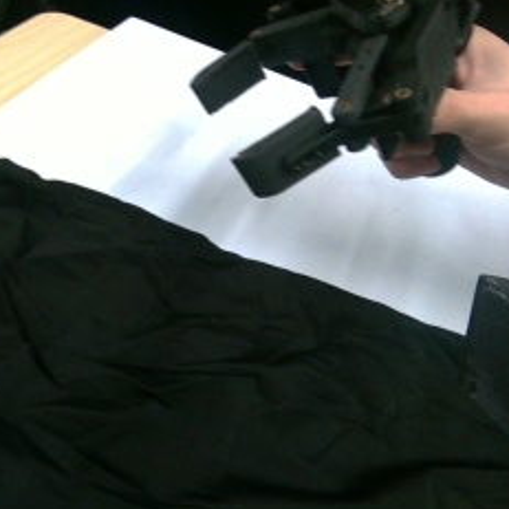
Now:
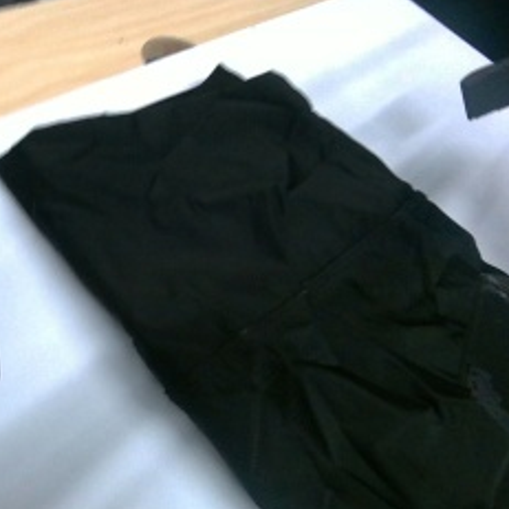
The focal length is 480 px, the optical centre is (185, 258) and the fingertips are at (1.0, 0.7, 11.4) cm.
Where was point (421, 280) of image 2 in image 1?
[154, 291]
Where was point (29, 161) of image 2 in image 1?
out of view
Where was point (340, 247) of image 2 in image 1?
[72, 291]
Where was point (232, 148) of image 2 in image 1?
out of view
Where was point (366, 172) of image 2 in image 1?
[98, 214]
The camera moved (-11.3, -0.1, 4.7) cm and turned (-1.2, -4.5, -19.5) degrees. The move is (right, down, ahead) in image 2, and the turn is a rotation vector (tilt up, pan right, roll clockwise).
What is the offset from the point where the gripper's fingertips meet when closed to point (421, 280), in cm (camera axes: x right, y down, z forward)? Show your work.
Same point in image 1: (154, 291)
Lens distortion: small
With the camera's turn undone = (154, 291) rotated by (1.2, 4.5, 19.5) degrees = (184, 275)
Disparity in x = 184 - 421 = -237 px
Pixels from centre = 184 - 185 = -1 px
Depth = (focal length · move right - pixels from centre · move ahead) / disparity = (480 · (-11.3) - (-1) · 4.7) / (-237) = (-5424 - (-4.7)) / (-237) = -5419.3 / (-237) = 22.9 cm
Right of the camera = (x - centre x) · depth / focal length = (421 - 185) · 22.9 / 480 = 11.3 cm
Down from the camera = (y - centre y) · depth / focal length = (280 - 258) · 22.9 / 480 = 1.0 cm
Offset = (right, down, depth) - fingertips = (11.3, 1.0, 22.9) - (1.0, 0.7, 11.4) = (10.3, 0.3, 11.5) cm
Between the fingers? no
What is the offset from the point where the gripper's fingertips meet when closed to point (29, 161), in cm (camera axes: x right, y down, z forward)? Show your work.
Same point in image 1: out of view, so can't triangulate
Depth by eye ≈ 19.1 cm
Right of the camera = (x - centre x) · depth / focal length = (29 - 185) · 19.1 / 480 = -6.2 cm
Down from the camera = (y - centre y) · depth / focal length = (161 - 258) · 19.1 / 480 = -3.9 cm
Offset = (right, down, depth) - fingertips = (-6.2, -3.9, 19.1) - (1.0, 0.7, 11.4) = (-7.2, -4.6, 7.7) cm
Between the fingers? no
